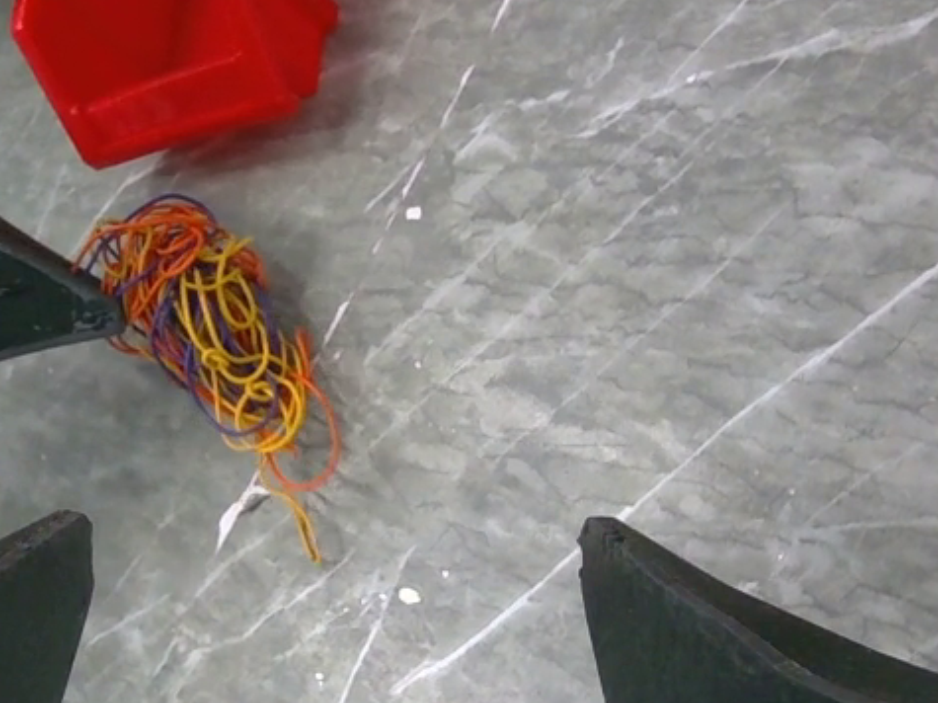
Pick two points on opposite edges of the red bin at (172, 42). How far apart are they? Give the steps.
Real size ≈ 12.7 cm
Edges: (28, 61), (320, 61)
Size in pixels = 320 - 28 = 292 px
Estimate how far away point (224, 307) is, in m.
0.329
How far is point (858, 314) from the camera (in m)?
0.236
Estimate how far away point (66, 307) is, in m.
0.313
